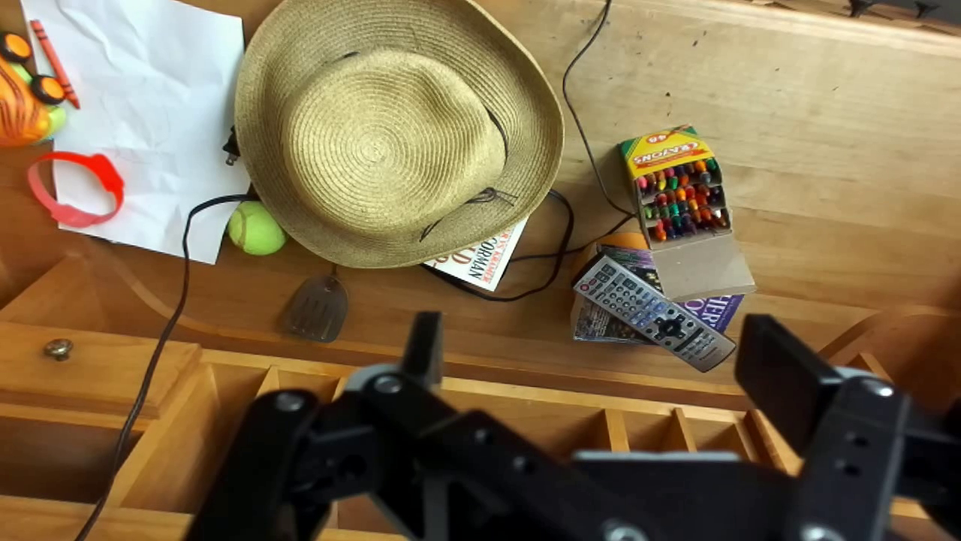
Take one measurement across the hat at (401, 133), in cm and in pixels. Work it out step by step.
Real span: about 32.5 cm
Edges: (237, 133), (562, 133)
Span in pixels = 562 - 237 = 325 px
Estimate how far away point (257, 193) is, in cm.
60.2
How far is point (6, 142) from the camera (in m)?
0.539
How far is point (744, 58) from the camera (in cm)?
52.4
